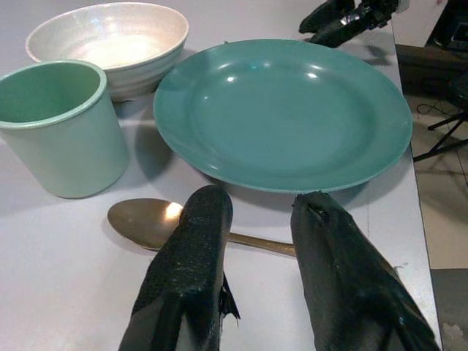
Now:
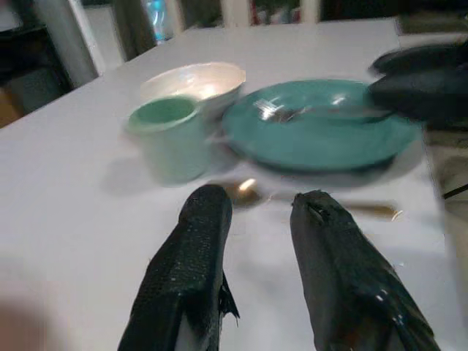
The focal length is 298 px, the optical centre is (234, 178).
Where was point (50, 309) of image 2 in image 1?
out of view
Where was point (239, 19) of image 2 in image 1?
out of view
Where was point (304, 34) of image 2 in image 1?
out of view
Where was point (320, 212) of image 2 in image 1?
on the gripper
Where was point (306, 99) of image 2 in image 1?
[266, 69]
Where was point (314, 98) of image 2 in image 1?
[276, 68]
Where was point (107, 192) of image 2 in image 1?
out of view
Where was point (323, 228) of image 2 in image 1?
on the gripper
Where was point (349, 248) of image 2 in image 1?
on the gripper
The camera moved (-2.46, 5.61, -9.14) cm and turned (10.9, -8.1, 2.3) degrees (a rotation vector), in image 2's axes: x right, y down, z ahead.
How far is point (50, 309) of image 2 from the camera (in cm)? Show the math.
Match in image 1: out of view, so can't triangulate
Depth ≈ 24.5 cm
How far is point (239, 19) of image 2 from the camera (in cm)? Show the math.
Match in image 1: out of view, so can't triangulate
Depth ≈ 122.1 cm
